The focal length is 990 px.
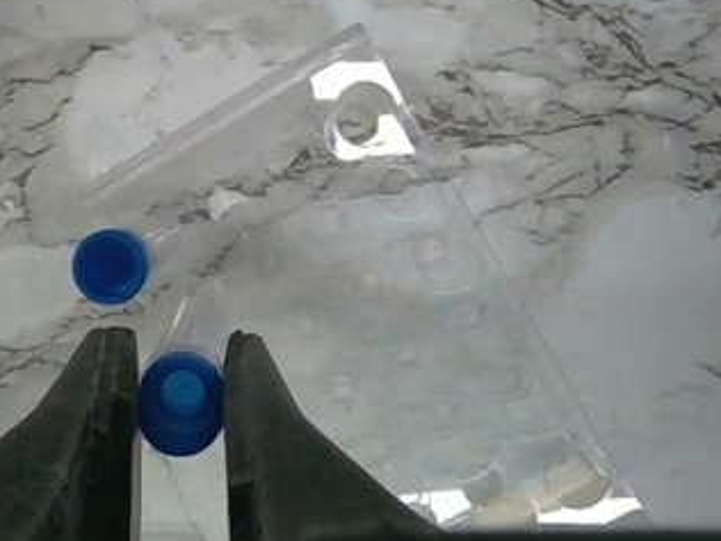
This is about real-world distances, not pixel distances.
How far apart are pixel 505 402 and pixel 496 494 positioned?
2.4 cm

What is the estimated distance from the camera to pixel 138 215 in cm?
25.4

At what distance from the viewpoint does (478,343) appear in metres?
0.26

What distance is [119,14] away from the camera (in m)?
0.25

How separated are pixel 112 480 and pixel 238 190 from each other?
163 mm

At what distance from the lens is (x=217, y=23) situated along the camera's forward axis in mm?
253

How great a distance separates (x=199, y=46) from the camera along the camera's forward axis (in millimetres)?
253

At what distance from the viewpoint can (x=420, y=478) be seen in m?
0.26

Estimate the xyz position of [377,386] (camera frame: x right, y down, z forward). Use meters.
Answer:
(0.003, 0.030, 0.262)

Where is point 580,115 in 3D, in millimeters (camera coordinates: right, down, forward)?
(55, -40, 261)

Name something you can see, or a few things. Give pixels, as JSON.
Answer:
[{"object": "clear rack", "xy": [457, 293]}]

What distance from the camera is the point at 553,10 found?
259 millimetres

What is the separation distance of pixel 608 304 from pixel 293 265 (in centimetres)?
8.1

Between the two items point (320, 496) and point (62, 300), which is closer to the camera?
point (320, 496)

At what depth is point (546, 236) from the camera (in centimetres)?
26.3

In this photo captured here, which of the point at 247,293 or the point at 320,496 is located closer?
the point at 320,496

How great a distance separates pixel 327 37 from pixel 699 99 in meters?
0.10
